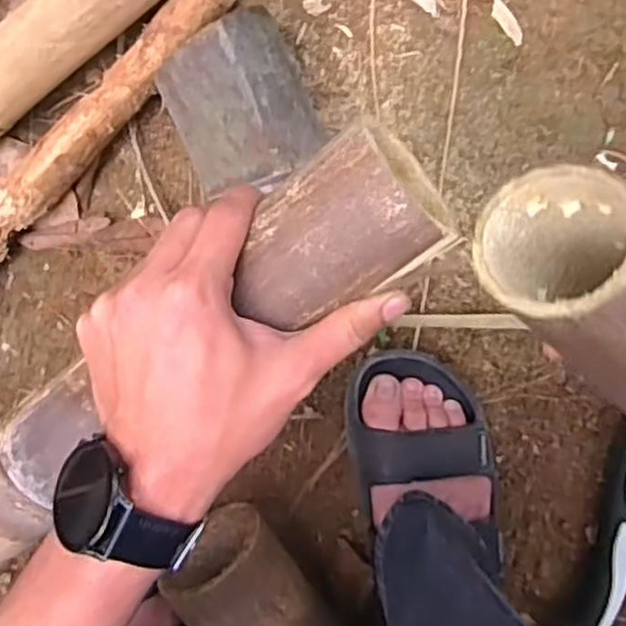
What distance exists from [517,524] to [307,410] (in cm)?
20.5

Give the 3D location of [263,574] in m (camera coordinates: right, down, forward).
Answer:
(-0.040, 0.187, 0.554)

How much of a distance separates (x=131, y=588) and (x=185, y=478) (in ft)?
0.173

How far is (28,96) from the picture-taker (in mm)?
519

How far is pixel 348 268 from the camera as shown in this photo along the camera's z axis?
29.9 cm

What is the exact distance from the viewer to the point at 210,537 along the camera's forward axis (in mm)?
621

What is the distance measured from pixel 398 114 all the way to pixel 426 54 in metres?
0.052

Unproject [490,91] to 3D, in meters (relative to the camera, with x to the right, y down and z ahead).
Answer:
(0.137, -0.178, 0.568)

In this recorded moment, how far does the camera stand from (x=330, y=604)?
64.1cm

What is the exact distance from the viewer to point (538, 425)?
643 millimetres

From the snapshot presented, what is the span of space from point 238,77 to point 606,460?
0.447 metres

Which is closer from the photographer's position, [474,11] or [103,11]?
[103,11]

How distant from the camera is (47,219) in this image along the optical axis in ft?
1.902

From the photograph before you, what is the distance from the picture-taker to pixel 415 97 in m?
0.572

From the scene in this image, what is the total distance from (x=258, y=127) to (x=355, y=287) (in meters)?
0.222

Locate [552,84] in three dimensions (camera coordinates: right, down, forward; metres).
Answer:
(0.186, -0.183, 0.571)

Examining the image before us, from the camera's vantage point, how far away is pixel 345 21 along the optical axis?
56.1cm

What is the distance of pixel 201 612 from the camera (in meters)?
0.545

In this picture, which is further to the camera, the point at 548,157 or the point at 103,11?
the point at 548,157

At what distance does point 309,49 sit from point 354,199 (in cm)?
32.5
